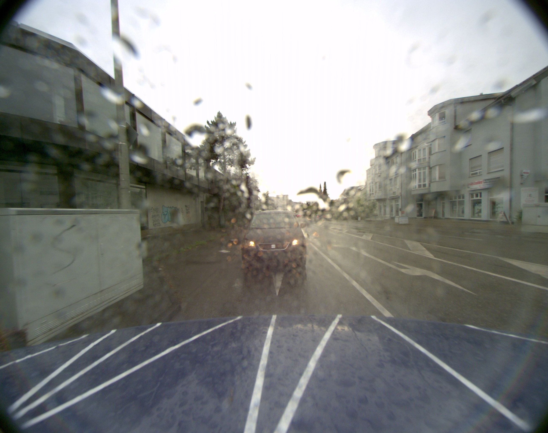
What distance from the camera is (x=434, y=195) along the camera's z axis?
23919 millimetres

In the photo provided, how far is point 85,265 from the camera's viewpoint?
269cm

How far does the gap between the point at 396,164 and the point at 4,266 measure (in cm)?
3306

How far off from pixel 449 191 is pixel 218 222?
25000 millimetres

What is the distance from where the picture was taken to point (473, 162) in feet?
58.6

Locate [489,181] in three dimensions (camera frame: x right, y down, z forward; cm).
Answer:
(1778, -310, 1594)

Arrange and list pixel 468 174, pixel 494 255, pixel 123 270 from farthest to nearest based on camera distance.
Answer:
pixel 468 174 → pixel 494 255 → pixel 123 270

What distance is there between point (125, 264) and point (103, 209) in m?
8.19

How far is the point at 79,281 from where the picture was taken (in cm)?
260

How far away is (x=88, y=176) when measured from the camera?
9.76 meters

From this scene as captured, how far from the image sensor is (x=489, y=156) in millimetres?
16202

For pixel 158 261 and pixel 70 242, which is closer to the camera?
pixel 70 242

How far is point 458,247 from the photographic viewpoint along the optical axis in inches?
315

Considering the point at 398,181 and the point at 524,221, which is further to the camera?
the point at 398,181

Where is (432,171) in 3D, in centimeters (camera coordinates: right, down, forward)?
(1980, -590, 2428)

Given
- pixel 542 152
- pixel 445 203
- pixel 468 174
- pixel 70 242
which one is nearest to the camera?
pixel 70 242

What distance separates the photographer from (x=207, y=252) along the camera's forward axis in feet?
27.6

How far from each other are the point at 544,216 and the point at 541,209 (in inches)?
15.1

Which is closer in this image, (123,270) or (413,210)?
(123,270)

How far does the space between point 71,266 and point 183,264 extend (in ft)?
13.8

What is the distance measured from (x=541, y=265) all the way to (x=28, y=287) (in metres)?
10.4

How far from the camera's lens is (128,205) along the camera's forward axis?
1275 cm

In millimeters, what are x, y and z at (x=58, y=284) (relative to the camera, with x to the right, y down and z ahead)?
(-2656, 806, 2357)
